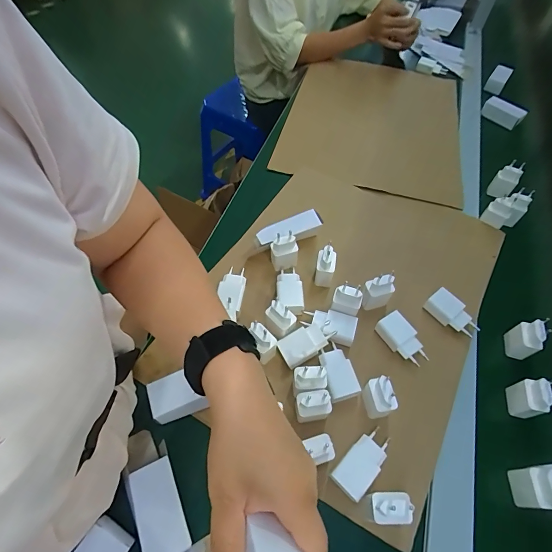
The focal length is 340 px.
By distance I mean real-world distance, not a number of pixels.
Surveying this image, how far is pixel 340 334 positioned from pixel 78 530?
33.2 centimetres

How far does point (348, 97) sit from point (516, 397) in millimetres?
930

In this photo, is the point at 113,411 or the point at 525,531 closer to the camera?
the point at 113,411

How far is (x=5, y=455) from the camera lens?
6.98 inches

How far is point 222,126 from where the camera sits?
1.277 meters

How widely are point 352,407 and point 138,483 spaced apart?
26.1 centimetres

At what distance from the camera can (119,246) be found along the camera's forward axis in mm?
297

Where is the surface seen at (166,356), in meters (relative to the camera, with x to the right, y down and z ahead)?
(-0.142, 0.108, 0.463)

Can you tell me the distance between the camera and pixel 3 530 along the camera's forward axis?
0.189 metres

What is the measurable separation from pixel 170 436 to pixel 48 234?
1.078 feet

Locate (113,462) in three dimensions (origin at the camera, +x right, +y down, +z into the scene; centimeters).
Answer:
(-15.3, 17.8, 33.5)

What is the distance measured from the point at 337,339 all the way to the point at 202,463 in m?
0.227

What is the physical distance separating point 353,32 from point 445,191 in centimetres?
57.4

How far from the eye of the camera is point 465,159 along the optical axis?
3.699ft

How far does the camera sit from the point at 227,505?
206 millimetres

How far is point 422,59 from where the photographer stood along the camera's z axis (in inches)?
35.80

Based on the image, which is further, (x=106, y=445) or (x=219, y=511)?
(x=106, y=445)

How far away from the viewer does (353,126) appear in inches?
44.82

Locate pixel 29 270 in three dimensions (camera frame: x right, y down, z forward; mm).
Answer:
(-116, -2, 169)

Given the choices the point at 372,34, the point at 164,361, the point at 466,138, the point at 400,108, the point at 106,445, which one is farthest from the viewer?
the point at 466,138

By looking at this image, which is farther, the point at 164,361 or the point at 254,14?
the point at 254,14

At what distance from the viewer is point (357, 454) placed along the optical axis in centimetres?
38.7

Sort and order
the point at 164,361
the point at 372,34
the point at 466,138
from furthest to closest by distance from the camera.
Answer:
1. the point at 466,138
2. the point at 372,34
3. the point at 164,361
